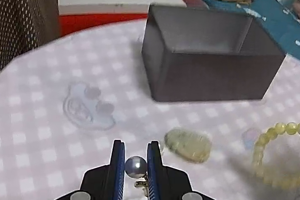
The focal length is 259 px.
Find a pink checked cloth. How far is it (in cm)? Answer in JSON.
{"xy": [34, 132], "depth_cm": 22.3}
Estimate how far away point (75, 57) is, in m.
0.309
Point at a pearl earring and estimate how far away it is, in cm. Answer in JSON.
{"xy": [135, 166], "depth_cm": 12.1}
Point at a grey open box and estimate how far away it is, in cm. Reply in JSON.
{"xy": [208, 65], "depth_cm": 24.2}
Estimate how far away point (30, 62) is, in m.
0.291
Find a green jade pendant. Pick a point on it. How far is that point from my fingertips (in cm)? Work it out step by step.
Where the fingertips would meet: pixel (135, 151), depth ≈ 13.1 cm
Green jade pendant: pixel (187, 144), depth ≈ 22.9 cm
Forward = object depth − fingertip depth = 22.9 − 13.1 = 9.8 cm
Right of the fingertips ≈ 4.7 cm
Down from the fingertips ≈ 2.0 cm
Total distance = √(forward² + right² + down²) = √(9.8² + 4.7² + 2.0²) = 11.1 cm
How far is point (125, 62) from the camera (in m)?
0.312
